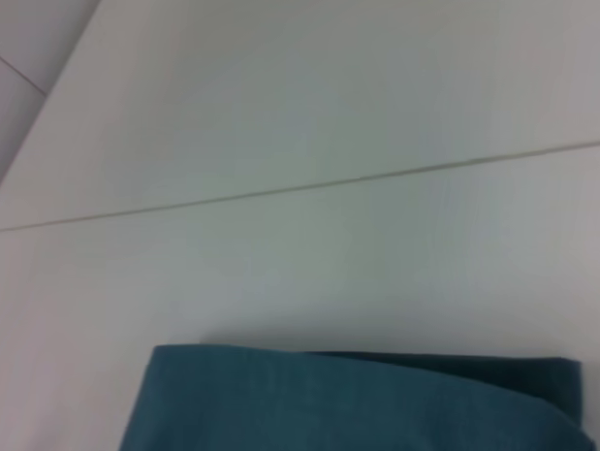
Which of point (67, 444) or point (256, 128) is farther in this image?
point (256, 128)

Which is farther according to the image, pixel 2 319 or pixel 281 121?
pixel 2 319

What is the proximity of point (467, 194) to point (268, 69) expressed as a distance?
0.857 ft

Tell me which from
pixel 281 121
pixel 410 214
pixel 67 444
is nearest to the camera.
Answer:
pixel 410 214

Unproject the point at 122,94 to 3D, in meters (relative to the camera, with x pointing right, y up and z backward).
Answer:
(-0.203, 0.150, -0.679)

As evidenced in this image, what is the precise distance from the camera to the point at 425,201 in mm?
349

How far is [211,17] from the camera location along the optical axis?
0.655 metres

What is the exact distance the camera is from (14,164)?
74.7 cm

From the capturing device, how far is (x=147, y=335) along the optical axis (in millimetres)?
425

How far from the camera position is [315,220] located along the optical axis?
39.1cm

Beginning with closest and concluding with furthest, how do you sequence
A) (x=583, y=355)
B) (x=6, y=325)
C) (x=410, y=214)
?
(x=583, y=355)
(x=410, y=214)
(x=6, y=325)

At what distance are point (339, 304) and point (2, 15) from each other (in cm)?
66.7

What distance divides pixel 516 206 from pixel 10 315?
18.17 inches

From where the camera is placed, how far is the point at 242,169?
47.1 centimetres

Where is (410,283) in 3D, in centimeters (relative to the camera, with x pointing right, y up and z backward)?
(6.0, -3.2, -31.9)

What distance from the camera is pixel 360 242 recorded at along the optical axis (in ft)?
1.174

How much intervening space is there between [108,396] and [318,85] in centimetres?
28.2

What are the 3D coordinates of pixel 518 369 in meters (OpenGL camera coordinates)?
(0.096, -0.063, -0.260)

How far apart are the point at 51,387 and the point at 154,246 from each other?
131mm

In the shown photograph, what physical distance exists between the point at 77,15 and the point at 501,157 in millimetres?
725

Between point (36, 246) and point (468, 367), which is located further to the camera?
point (36, 246)

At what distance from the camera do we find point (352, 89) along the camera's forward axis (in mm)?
447

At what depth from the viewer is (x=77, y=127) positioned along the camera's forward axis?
0.701 metres
